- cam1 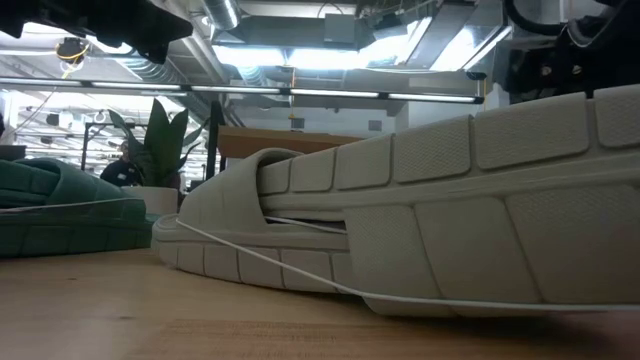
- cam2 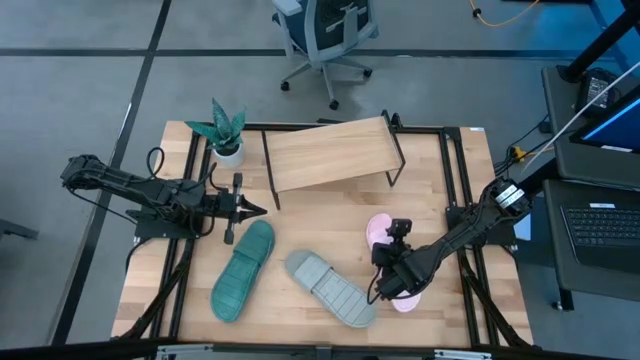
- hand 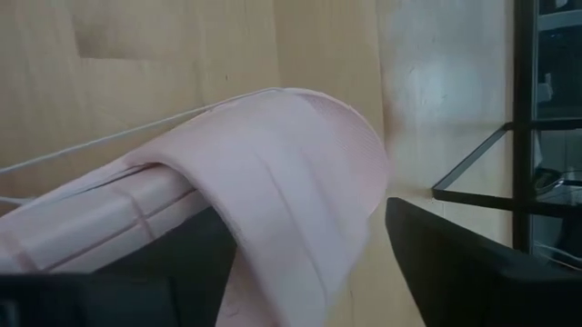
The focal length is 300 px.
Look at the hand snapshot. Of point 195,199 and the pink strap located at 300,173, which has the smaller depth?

Point 195,199 is nearer the lens.

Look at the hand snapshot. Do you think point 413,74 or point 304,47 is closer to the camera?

I'd say point 304,47.

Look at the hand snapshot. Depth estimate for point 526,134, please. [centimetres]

36.8 cm.

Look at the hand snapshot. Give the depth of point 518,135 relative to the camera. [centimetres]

The depth is 37.3 cm.

